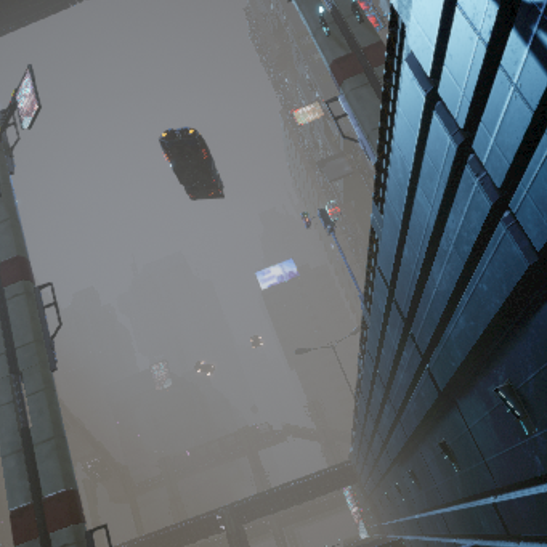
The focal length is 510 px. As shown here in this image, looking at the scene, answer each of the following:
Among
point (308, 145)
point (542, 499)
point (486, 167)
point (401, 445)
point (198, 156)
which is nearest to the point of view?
point (486, 167)

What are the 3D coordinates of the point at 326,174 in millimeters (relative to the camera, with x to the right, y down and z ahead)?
(5412, -9715, 56936)

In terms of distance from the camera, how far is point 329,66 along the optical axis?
849 inches

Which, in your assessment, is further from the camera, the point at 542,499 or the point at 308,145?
the point at 308,145

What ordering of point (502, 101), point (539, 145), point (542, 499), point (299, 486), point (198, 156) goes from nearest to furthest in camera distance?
point (539, 145)
point (502, 101)
point (542, 499)
point (198, 156)
point (299, 486)

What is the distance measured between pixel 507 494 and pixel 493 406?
1.89 m

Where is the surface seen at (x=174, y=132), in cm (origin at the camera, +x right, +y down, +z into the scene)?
(-403, -536, 2181)

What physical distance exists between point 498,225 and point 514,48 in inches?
84.4

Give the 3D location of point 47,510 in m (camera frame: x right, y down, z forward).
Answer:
(-6.98, 7.32, 14.48)

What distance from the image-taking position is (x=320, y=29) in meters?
22.2

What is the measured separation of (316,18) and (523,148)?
739 inches

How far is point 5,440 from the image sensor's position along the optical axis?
15.8 metres

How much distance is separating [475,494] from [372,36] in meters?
17.1

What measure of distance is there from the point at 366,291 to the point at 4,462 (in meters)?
13.1

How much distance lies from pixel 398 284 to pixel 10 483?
43.5ft

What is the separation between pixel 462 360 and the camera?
9.31m

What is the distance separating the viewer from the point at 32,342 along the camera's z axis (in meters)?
17.3

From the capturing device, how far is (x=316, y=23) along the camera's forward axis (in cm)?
2242

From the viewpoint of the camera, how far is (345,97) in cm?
2086

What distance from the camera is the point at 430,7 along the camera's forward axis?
680 cm

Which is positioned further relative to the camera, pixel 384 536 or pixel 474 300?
pixel 384 536

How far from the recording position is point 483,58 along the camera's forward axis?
6009 millimetres

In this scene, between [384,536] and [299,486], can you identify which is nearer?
[384,536]
